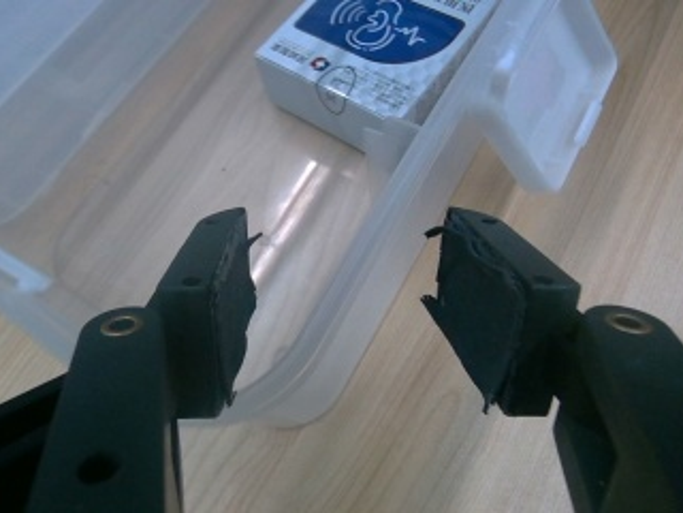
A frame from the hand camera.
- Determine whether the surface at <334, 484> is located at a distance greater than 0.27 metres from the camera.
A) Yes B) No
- B) No
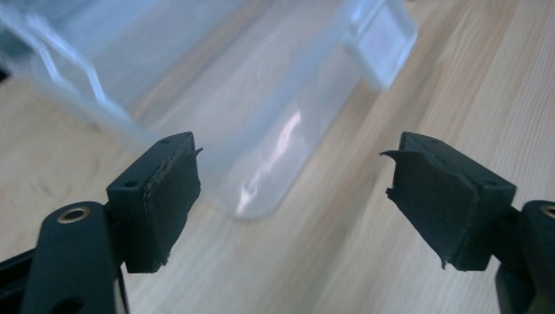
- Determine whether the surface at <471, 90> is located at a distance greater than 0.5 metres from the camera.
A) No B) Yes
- A) No
